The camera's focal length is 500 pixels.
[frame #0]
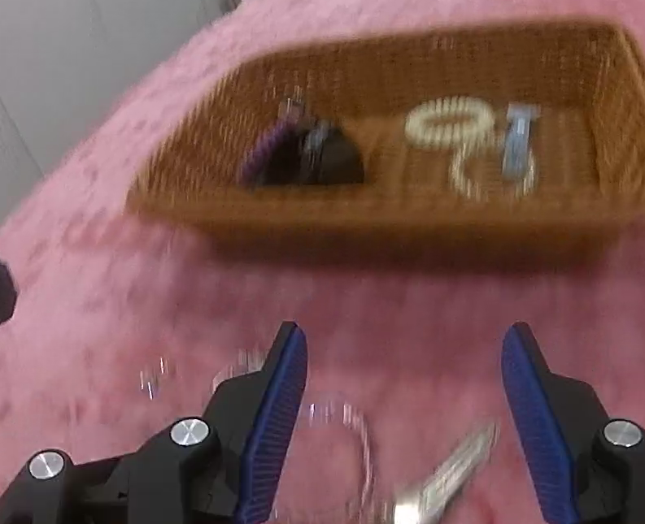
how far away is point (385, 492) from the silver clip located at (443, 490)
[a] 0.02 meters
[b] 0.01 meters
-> a
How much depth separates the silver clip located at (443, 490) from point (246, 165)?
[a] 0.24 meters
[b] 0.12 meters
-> b
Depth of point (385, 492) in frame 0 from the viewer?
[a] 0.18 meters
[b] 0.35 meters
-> a
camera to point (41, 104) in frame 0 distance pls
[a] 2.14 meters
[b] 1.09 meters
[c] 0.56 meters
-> b
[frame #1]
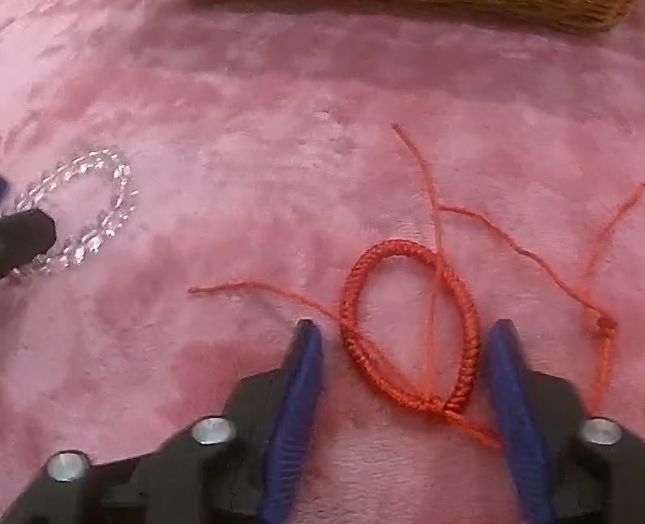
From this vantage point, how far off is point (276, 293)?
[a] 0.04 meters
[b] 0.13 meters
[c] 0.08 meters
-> b
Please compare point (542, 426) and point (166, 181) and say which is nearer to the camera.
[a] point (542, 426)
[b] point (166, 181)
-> a
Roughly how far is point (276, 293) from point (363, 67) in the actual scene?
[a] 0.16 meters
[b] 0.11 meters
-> b
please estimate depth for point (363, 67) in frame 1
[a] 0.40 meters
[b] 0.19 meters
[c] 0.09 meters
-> b
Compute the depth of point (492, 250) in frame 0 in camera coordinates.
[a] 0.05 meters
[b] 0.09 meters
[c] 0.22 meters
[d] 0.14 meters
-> c
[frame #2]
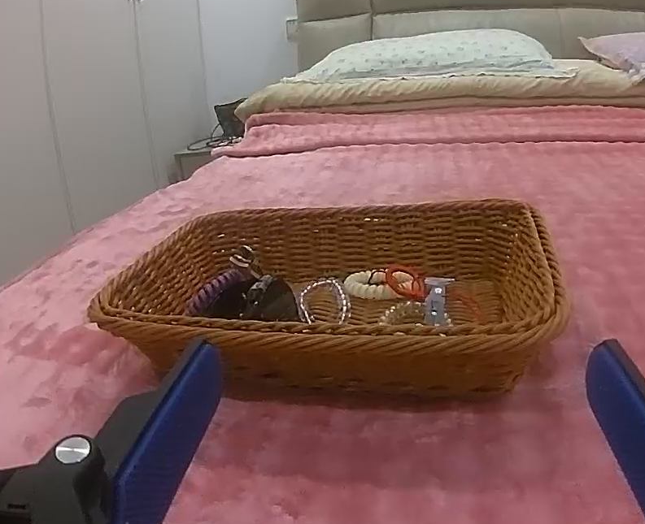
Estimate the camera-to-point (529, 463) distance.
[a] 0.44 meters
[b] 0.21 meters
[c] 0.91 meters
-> b
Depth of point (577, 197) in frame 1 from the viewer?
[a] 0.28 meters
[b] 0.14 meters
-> b
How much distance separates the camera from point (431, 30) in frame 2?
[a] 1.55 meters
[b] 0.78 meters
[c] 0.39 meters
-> a
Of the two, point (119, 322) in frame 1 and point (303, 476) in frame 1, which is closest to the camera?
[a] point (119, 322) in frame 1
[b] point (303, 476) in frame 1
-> b
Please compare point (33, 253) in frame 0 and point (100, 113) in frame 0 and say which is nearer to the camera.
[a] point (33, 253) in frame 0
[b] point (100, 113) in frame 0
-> a
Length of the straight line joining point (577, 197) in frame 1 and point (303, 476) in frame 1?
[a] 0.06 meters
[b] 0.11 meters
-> b
